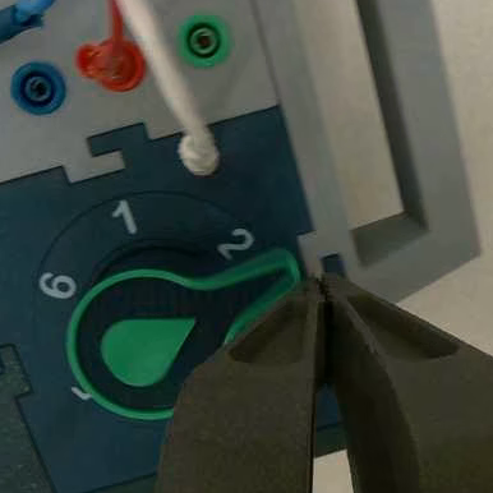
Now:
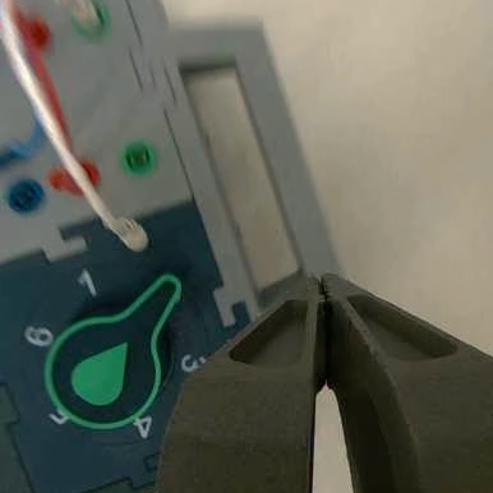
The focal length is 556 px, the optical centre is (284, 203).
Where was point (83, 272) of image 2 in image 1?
[120, 203]
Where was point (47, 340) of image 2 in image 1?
[69, 291]
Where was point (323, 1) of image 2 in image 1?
out of view
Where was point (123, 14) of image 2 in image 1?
out of view
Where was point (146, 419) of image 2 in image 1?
hidden
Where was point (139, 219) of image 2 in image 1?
[201, 130]
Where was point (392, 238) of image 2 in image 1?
out of view
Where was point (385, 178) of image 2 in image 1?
out of view
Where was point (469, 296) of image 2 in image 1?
out of view
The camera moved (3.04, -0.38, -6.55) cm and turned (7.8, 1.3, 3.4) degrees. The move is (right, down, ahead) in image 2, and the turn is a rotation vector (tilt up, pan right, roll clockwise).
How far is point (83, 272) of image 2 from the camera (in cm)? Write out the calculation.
In image 1: (120, 203)
Lens distortion: small
With the camera's turn undone = (120, 203) rotated by (-7.8, -1.3, -3.4) degrees = (107, 290)
Parallax in x = 107 - 83 = 24 px
Pixels from centre = 107 - 284 = -177 px
Depth = (focal length × move right - pixels from centre × move ahead) / parallax = (556 × 3.04 - (-177) × (-6.55)) / 24 = (1690.24 - 1159.35) / 24 = 530.89 / 24 = 22.1 cm
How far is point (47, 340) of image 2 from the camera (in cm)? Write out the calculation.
In image 1: (69, 291)
Lens distortion: small
With the camera's turn undone = (69, 291) rotated by (-7.8, -1.3, -3.4) degrees = (55, 386)
Parallax in y = 386 - 340 = 46 px
Pixels from centre = 386 - 203 = 183 px
Depth = (focal length × move down - pixels from centre × move ahead) / parallax = (556 × (-0.38) - 183 × (-6.55)) / 46 = (-211.28 - (-1198.65)) / 46 = 987.37 / 46 = 21.5 cm
